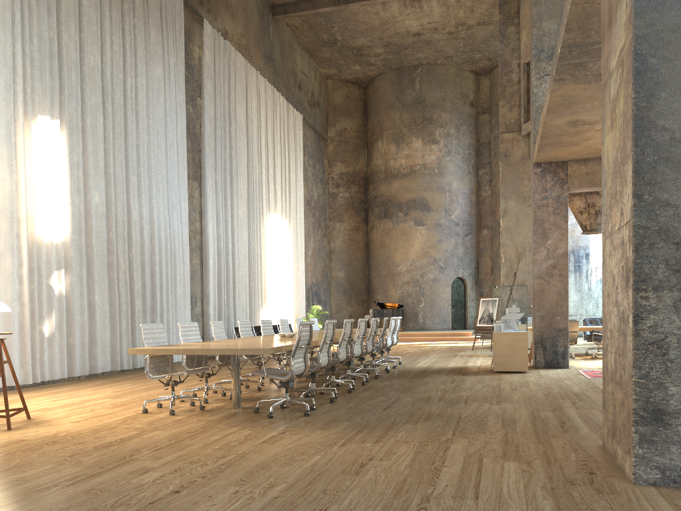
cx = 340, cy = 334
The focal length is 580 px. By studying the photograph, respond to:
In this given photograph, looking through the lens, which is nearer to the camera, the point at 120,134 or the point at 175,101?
the point at 120,134

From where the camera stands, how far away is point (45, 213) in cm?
963

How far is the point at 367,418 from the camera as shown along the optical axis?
240 inches

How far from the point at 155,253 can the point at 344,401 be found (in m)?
7.07

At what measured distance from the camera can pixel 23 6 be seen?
30.1ft

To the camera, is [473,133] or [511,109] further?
[473,133]

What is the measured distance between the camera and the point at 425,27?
70.4 ft

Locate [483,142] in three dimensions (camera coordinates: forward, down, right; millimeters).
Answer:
(25960, -8518, 6336)

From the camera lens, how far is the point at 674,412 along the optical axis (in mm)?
3543

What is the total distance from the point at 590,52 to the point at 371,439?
15.7ft

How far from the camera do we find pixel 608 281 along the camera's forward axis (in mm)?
4389

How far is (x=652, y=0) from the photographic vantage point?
3495 millimetres

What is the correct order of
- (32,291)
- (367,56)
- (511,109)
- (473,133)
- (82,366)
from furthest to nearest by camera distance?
1. (473,133)
2. (367,56)
3. (511,109)
4. (82,366)
5. (32,291)

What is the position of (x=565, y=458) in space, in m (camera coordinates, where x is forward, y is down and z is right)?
(4.28, 0.91, 1.65)

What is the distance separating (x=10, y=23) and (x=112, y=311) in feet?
16.2

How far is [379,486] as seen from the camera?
3.68 m

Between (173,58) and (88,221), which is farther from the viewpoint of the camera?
(173,58)

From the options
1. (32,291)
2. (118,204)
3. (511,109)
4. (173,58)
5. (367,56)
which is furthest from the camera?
(367,56)

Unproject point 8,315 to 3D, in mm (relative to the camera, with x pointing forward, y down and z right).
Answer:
(8871, -286, -5032)

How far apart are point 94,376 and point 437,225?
680 inches

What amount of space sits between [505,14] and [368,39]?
6.31 m

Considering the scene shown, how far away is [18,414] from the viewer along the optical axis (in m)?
6.73

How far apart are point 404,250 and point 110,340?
52.8 ft
